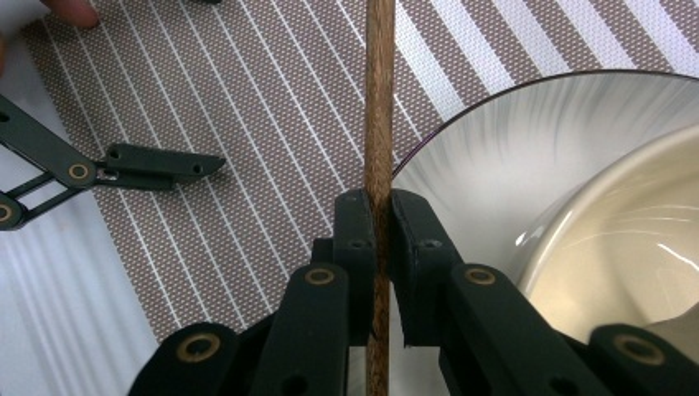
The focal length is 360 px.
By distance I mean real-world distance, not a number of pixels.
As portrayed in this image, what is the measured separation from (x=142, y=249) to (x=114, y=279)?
18 millimetres

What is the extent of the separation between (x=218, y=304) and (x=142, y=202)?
0.189 ft

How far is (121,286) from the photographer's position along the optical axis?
0.514 feet

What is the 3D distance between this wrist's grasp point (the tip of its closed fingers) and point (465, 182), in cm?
4.3

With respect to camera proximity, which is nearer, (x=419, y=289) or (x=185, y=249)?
(x=419, y=289)

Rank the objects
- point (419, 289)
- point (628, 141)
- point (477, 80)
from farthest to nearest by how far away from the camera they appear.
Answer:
point (477, 80)
point (628, 141)
point (419, 289)

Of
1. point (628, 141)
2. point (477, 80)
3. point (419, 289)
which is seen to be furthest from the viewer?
point (477, 80)

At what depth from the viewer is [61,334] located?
0.16m

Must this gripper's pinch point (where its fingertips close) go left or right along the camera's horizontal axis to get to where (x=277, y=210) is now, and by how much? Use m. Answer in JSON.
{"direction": "left", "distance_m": 0.039}

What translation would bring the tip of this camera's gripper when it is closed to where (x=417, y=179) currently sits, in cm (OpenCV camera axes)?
(1.5, -1.3, 1.3)

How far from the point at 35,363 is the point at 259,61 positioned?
16.6 cm

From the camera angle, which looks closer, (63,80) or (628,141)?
(628,141)

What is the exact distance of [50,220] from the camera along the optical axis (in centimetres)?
16.3

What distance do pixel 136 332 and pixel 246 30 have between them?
0.14 m

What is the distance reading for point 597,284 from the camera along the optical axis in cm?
12.3

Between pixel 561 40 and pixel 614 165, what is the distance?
0.342 feet

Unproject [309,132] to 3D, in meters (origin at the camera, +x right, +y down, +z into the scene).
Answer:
(-0.017, -0.028, 0.156)

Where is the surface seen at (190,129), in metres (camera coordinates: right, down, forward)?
(-0.072, -0.031, 0.162)

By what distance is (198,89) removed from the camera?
0.536 feet

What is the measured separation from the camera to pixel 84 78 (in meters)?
0.17

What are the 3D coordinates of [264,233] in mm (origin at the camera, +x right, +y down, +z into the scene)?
(-36, 15, 153)

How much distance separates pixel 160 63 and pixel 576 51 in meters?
0.18

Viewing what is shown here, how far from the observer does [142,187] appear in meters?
0.13

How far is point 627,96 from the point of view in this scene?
0.396 ft

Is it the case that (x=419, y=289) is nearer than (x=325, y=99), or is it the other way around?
(x=419, y=289)

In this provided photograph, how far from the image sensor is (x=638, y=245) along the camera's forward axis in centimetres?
12.0

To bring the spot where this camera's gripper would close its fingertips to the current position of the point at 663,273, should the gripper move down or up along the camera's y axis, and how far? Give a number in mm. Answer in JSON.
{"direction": "down", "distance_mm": 19}
